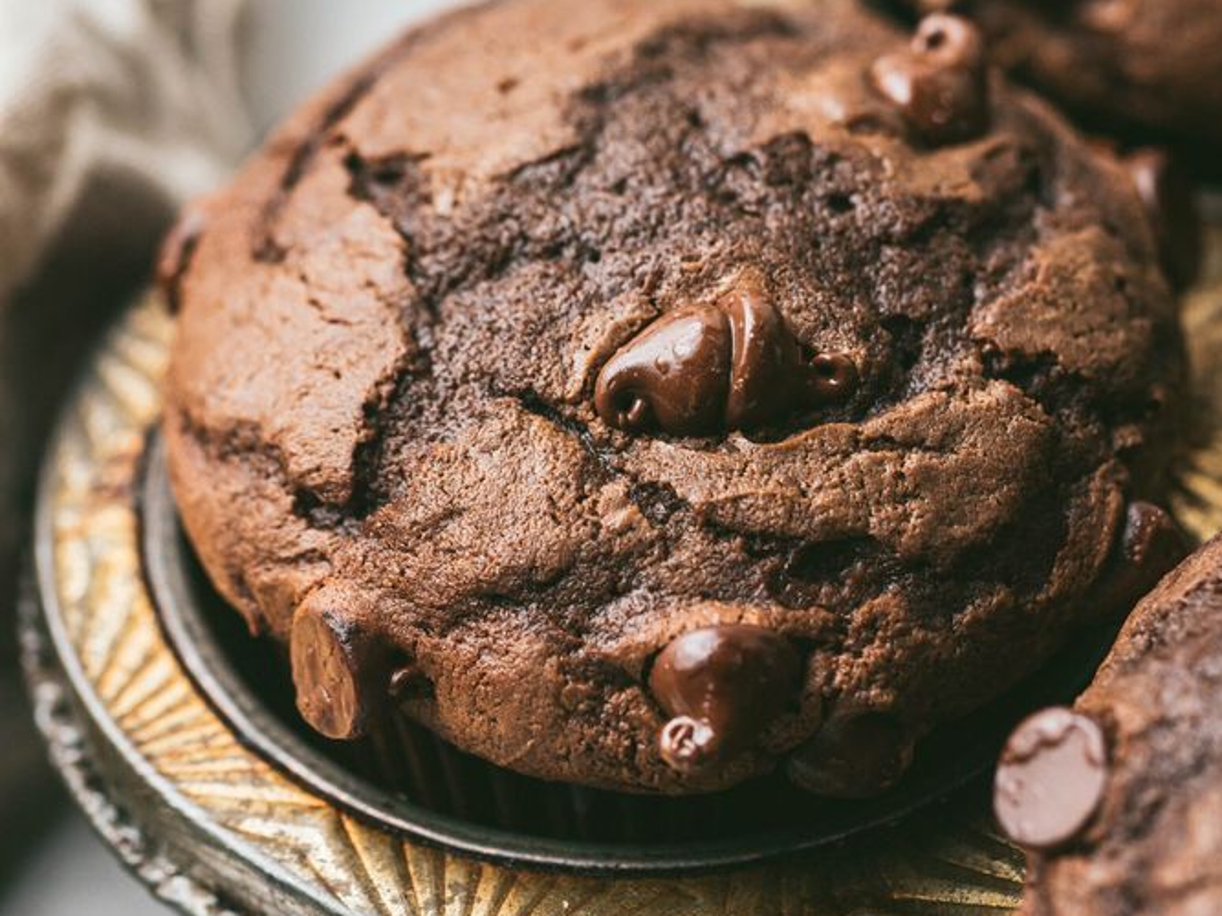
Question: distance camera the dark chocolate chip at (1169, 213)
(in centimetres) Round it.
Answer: It's roughly 28 centimetres from the lens.

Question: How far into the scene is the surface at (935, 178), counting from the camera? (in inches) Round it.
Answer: That's 11 inches.

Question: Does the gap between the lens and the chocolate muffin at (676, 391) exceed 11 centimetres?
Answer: Yes

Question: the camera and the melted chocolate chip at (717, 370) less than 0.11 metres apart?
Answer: No

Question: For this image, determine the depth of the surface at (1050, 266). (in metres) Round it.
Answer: Roughly 0.27 metres from the viewpoint.

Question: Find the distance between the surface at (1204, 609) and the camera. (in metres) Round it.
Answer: It's about 0.24 metres away.

